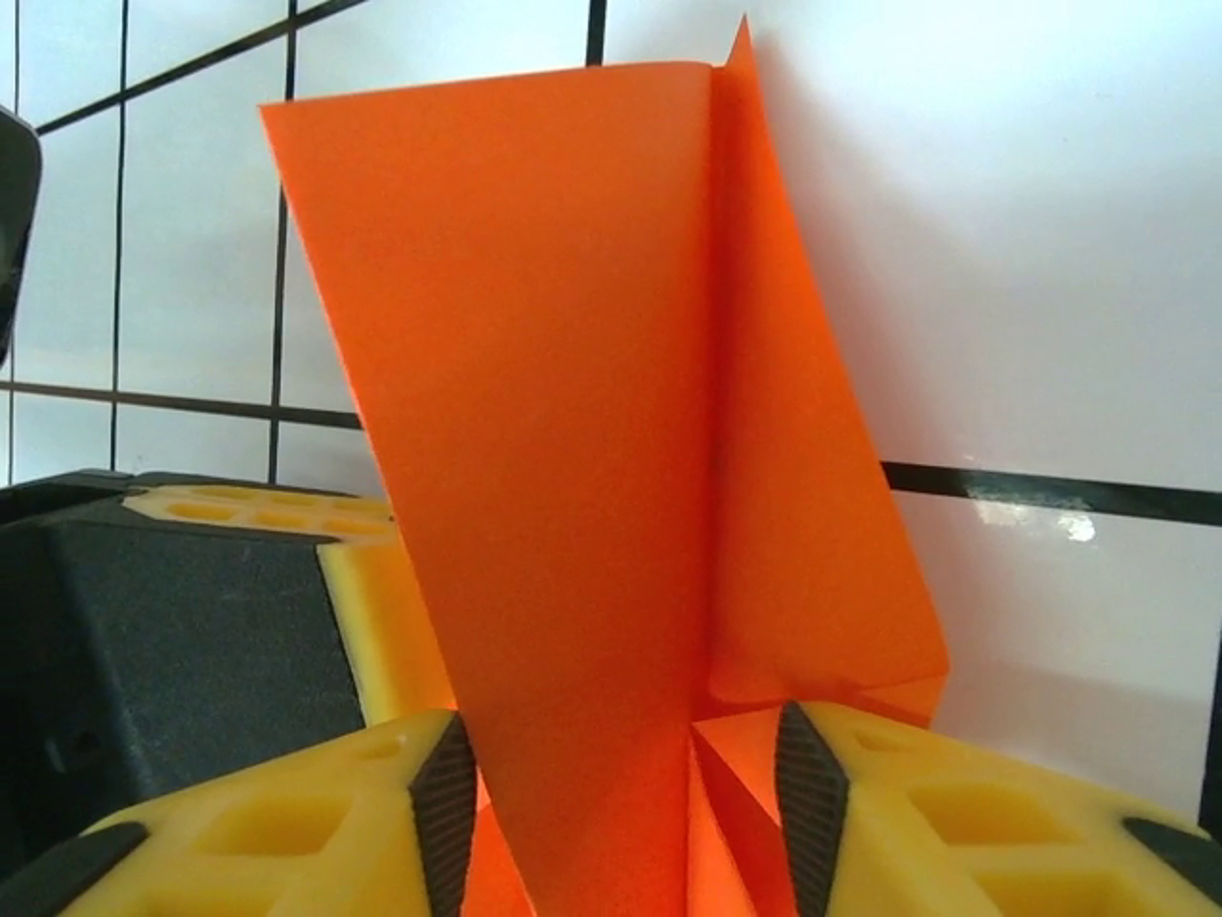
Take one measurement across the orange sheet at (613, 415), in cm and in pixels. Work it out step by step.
Physical size ≈ 9.9 cm
Edge pixels: (505, 79), (745, 824)
Size in pixels = sqrt((745 - 505)^2 + (824 - 79)^2) = 783 px
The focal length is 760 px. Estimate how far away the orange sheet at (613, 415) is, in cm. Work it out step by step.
Distance from the camera = focal length * physical size / size in pixels = 760 * 9.9 / 783 = 9.6 cm
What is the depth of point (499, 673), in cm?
9.1
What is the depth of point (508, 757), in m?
0.093
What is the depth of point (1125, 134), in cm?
9.1
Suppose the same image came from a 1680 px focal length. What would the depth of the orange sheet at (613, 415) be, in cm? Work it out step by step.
Distance from the camera = focal length * physical size / size in pixels = 1680 * 9.9 / 783 = 21.2 cm
